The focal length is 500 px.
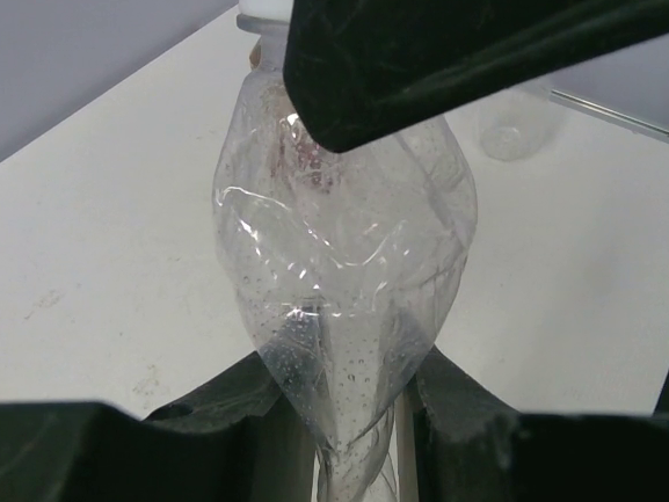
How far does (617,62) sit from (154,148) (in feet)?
1.818

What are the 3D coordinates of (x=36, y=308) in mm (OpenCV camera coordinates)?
(-271, 53, 479)

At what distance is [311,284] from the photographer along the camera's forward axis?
0.265ft

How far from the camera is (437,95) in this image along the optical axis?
5.4cm

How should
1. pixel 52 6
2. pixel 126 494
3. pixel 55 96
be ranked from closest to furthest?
pixel 126 494 → pixel 52 6 → pixel 55 96

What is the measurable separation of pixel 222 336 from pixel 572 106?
1.609ft

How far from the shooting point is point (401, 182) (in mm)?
83

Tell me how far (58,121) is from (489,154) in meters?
0.523

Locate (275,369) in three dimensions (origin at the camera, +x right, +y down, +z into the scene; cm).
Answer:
(-1.1, 2.2, 9.3)

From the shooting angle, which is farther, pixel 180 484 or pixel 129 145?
pixel 129 145

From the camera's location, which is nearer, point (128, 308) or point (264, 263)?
point (264, 263)

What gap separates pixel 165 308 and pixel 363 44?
1.454 feet

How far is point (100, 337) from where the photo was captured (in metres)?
0.454

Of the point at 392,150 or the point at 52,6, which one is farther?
the point at 52,6

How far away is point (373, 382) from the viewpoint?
0.082 metres

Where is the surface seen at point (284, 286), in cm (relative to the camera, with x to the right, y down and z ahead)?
(-0.8, 0.6, 8.2)

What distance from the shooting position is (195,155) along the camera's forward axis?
1.905ft

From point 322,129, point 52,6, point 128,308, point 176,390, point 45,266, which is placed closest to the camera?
point 322,129

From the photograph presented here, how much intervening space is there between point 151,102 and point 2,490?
67.4cm

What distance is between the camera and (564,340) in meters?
0.408

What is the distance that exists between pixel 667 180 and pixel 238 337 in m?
0.462

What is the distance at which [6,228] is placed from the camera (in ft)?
1.771

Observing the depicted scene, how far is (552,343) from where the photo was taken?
0.407m
